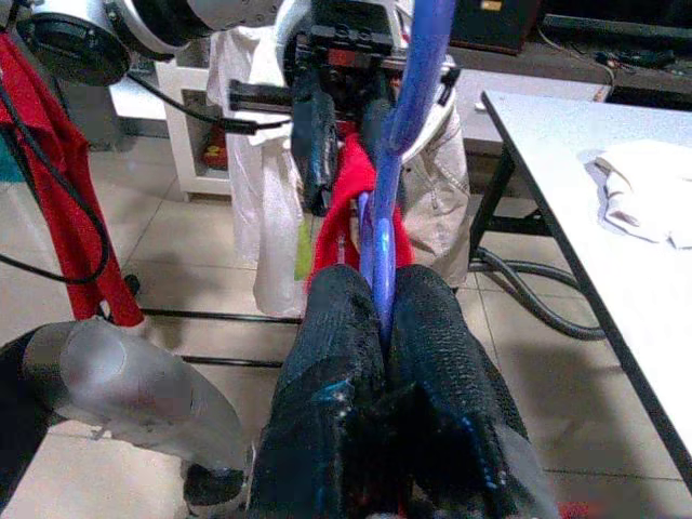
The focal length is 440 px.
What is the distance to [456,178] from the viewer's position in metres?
0.67

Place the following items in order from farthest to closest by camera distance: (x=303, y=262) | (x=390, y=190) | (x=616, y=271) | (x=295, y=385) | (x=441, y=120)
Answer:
(x=303, y=262) → (x=441, y=120) → (x=616, y=271) → (x=390, y=190) → (x=295, y=385)

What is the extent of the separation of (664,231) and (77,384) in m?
0.60

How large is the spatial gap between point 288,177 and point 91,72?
0.42 meters

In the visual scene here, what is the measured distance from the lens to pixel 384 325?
78 millimetres

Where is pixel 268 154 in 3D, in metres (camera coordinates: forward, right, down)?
(0.678, -0.117, -0.158)

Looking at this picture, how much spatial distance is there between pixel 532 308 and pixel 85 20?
1.36 m

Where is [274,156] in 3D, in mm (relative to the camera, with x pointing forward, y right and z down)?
(681, -109, -155)

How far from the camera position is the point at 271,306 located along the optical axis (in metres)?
0.84

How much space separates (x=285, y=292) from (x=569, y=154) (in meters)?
0.53

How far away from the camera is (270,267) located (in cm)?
82.5

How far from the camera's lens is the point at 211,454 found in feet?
1.71

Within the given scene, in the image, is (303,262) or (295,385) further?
(303,262)

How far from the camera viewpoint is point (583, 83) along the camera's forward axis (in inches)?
49.68

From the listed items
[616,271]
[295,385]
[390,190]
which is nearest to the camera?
[295,385]

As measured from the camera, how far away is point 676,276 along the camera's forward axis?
426 mm

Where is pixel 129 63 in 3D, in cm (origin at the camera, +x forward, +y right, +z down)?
(30.3, -15.1, -13.5)

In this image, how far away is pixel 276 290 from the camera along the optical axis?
0.82 m

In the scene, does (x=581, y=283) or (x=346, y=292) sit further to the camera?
(x=581, y=283)

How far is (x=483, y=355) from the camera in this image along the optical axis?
0.07 meters

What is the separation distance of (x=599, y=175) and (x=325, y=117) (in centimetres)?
50.7

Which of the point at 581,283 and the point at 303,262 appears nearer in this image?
the point at 581,283

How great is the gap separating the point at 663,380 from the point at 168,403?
43.3 centimetres
